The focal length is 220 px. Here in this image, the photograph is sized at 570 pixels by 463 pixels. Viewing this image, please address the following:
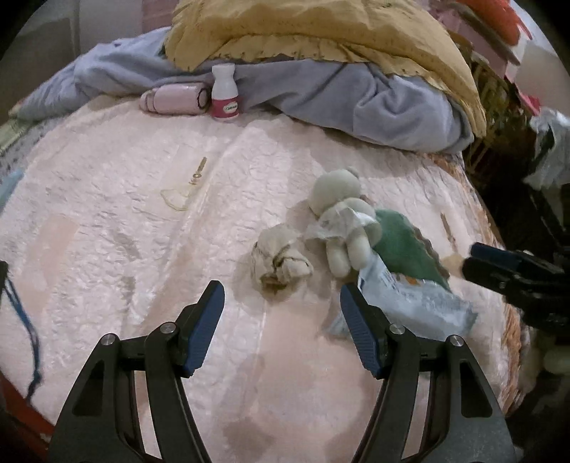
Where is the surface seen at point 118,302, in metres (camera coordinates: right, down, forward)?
(-0.151, 0.065, 0.155)

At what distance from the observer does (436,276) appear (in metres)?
0.171

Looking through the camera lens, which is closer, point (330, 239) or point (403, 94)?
point (330, 239)

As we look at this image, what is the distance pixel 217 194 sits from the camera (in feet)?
0.759

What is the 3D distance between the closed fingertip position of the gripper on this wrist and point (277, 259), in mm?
44

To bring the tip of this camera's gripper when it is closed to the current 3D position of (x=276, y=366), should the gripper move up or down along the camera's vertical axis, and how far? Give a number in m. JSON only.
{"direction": "down", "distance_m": 0.069}

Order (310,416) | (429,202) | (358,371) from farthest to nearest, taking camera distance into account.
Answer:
(429,202) → (358,371) → (310,416)

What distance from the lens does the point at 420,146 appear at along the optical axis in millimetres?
303

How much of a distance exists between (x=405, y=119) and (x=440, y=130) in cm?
8.6

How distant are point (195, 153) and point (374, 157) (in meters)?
0.282

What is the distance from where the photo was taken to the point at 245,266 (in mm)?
201

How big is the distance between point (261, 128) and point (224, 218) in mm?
175

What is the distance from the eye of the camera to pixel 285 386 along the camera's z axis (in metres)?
0.138

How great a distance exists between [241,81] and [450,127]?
38.9cm

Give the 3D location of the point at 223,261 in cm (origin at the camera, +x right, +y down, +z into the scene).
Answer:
(-5.5, 2.8, 20.0)

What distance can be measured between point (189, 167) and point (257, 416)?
0.297 metres

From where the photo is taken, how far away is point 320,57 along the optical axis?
10.49 inches

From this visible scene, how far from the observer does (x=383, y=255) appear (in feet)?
0.625

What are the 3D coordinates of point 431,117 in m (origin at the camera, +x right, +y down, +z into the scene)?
(0.229, -0.177, 0.245)

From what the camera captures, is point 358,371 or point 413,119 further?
point 413,119

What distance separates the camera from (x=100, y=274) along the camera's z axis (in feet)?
0.541

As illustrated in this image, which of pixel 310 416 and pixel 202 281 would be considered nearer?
pixel 310 416

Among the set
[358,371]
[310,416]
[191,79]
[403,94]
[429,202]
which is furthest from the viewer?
[191,79]

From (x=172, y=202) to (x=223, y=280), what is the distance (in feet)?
0.403

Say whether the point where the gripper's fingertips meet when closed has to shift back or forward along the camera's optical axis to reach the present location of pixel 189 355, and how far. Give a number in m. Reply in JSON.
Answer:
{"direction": "back", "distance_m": 0.066}

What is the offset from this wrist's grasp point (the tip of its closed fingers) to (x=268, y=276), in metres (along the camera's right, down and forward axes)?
(-0.010, 0.001, 0.042)

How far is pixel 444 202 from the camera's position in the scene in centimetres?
27.2
